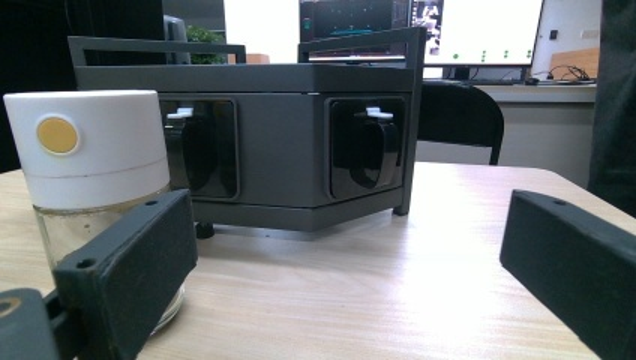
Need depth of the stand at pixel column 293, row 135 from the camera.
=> roughly 0.232 m
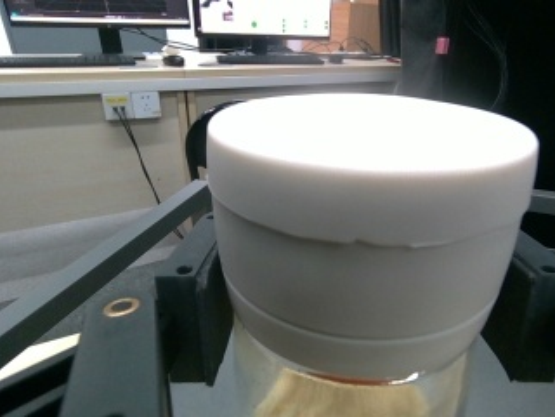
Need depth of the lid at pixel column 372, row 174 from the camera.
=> roughly 0.050 m
